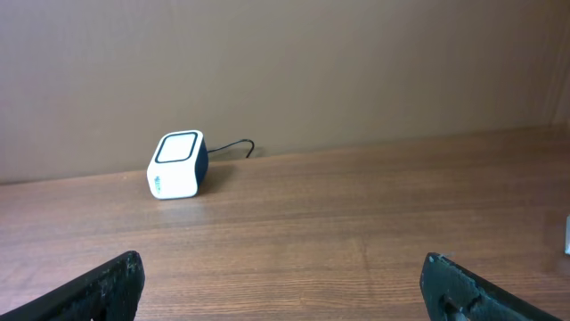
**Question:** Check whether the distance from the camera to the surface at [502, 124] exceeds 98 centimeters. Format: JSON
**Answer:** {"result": false}

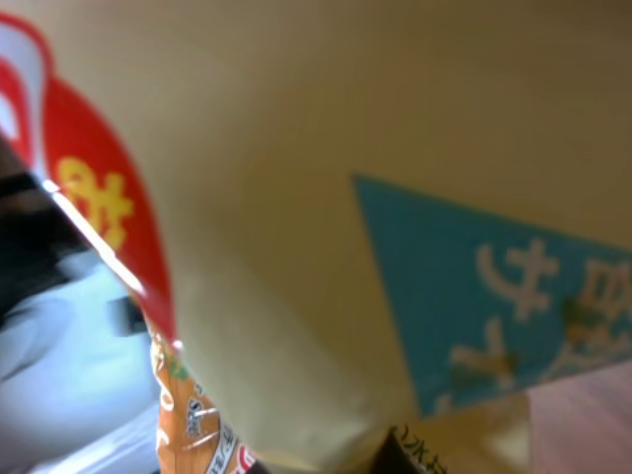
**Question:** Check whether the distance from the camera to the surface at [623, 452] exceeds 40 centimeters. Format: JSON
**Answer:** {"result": false}

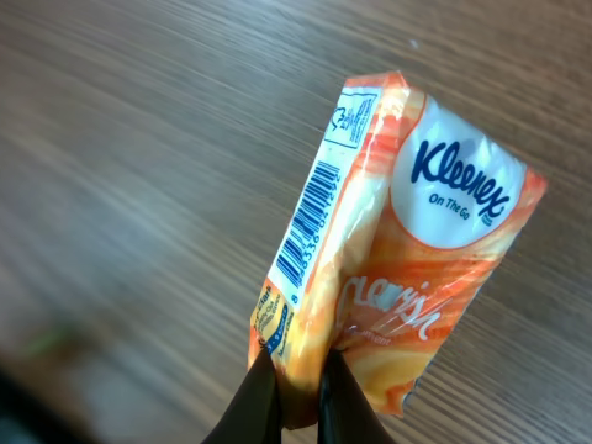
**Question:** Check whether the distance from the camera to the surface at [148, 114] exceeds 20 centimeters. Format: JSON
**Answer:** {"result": true}

